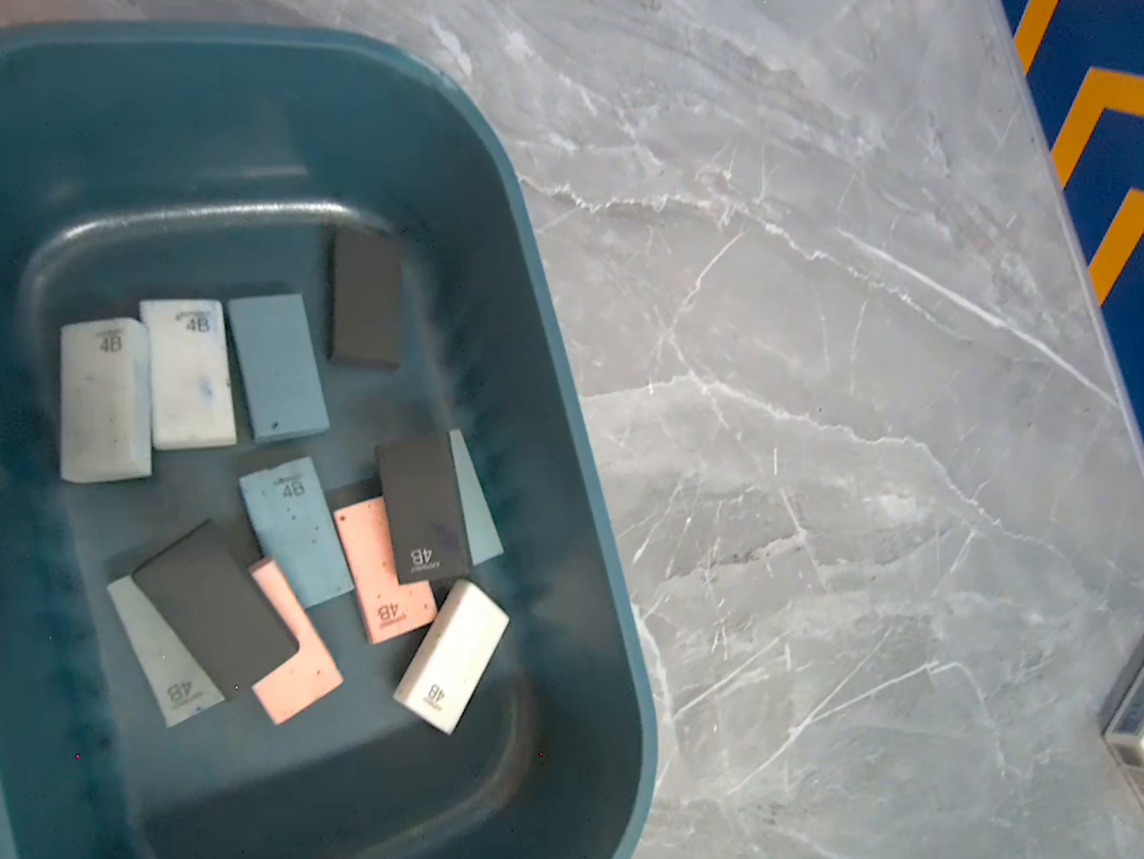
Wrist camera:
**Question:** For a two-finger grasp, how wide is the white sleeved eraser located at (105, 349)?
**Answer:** Approximately 2.6 centimetres.

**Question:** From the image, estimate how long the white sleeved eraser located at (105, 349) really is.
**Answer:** Approximately 4.5 centimetres.

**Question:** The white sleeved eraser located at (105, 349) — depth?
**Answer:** Approximately 20.5 centimetres.

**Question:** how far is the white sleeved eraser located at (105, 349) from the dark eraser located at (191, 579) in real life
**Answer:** Approximately 7.4 centimetres.

